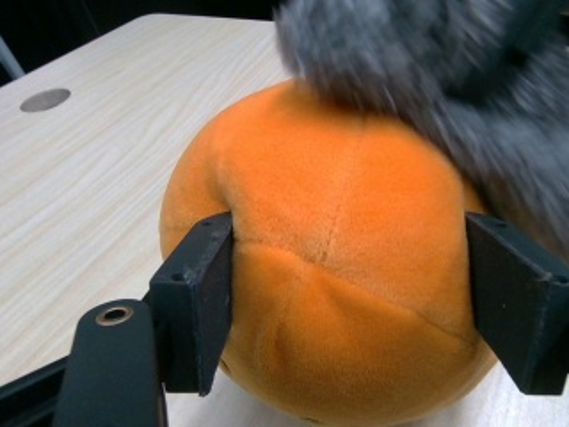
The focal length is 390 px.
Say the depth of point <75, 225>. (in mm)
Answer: 278 mm
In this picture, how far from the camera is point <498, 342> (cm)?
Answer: 7.6 cm
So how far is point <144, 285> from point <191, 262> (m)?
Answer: 0.175 m
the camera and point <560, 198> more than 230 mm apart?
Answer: no
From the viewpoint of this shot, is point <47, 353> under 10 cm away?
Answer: no
